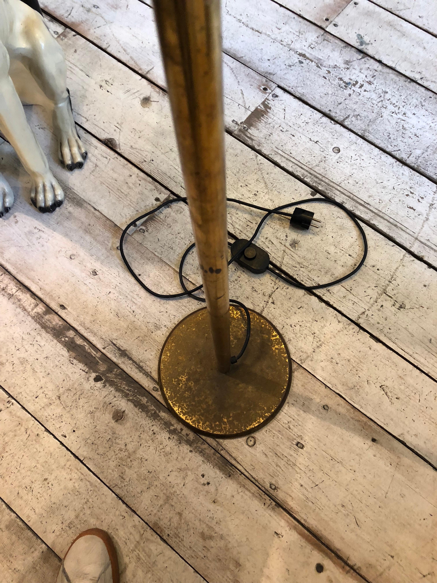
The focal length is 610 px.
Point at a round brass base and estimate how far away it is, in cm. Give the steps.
Pixel: (229, 389)
Endpoints: (158, 373), (290, 377)
Apparent span = sqrt((290 - 158)**2 + (377 - 373)**2) = 132 px
Physical span ~ 23.8 cm
Depth = focal length * physical span / apparent span = 610 * 23.8 / 132 = 110.0 cm
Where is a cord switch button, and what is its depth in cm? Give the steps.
Pixel: (250, 256)
Endpoints: (232, 244), (267, 267)
Apparent span = sqrt((267 - 232)**2 + (267 - 244)**2) = 42 px
Physical span ~ 8.2 cm
Depth = focal length * physical span / apparent span = 610 * 8.2 / 42 = 119.1 cm
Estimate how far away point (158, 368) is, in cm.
112.5
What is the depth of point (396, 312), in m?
1.157
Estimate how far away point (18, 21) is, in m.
1.063
